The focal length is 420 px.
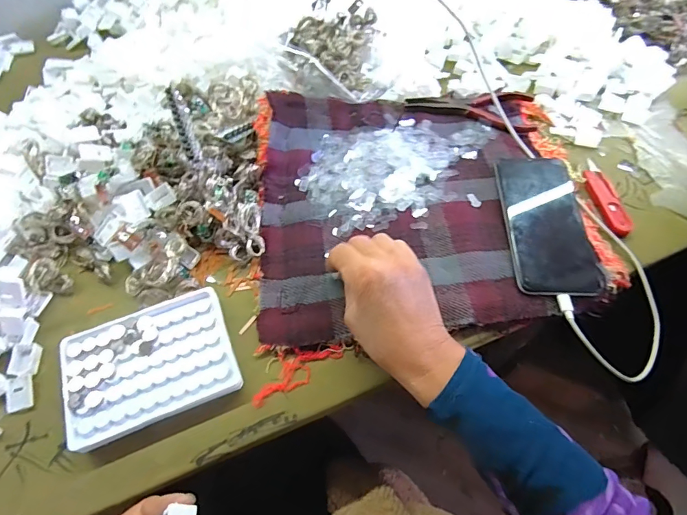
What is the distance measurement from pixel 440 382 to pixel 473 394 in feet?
0.081

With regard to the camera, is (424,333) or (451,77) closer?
(424,333)

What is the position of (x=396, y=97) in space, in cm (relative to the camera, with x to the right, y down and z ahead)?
(6.5, -19.5, 50.8)

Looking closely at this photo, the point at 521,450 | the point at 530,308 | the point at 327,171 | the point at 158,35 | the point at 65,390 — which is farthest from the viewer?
the point at 158,35

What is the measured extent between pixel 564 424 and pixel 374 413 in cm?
52.6

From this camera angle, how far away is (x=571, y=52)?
1.830 feet

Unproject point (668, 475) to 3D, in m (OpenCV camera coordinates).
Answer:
(0.489, 0.328, 0.630)

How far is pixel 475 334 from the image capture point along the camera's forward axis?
37.4cm

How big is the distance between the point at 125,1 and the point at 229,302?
502 millimetres

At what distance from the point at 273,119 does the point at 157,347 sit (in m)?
0.248

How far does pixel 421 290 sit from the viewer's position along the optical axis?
320mm

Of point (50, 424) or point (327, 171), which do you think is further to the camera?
point (327, 171)

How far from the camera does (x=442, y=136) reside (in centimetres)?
48.1

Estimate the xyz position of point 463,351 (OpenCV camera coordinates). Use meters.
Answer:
(0.090, 0.071, 0.313)

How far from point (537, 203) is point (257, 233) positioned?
279 millimetres

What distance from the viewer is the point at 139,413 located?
322 millimetres

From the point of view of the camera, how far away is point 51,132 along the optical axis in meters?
0.454

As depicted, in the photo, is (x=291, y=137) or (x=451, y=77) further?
(x=451, y=77)

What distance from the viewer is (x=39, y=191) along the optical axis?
42.0cm

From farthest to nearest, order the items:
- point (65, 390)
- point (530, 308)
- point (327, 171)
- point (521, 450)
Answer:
point (327, 171)
point (530, 308)
point (65, 390)
point (521, 450)

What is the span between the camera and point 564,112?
20.44 inches

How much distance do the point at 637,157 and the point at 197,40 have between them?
567 mm

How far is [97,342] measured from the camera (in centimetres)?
34.7
